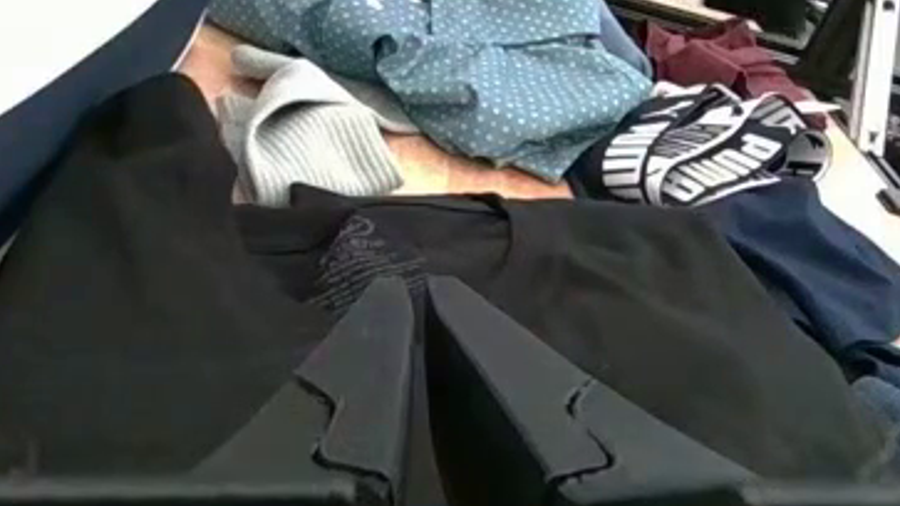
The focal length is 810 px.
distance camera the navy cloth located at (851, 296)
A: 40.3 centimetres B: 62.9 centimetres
A
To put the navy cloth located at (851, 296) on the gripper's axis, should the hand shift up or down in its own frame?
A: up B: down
B
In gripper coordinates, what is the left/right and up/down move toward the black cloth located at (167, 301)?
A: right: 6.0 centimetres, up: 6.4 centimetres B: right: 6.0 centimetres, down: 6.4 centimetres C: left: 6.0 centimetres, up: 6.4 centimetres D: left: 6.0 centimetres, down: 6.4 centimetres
D
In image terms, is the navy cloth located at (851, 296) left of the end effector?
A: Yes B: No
B
